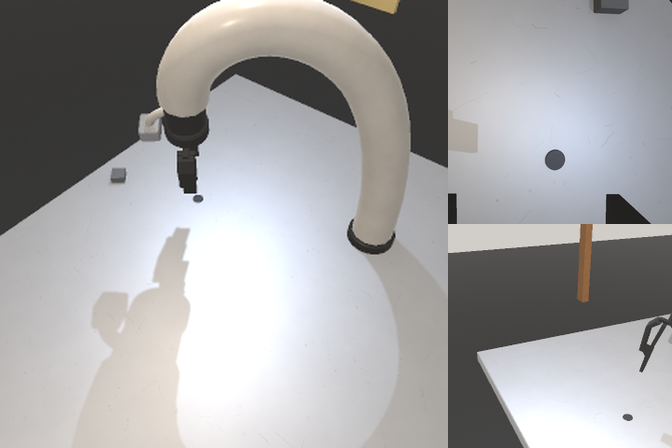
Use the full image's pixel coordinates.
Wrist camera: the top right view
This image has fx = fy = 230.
hand lateral shift for the coin:
25 mm to the right
fingertips to the coin along approach axis:
134 mm
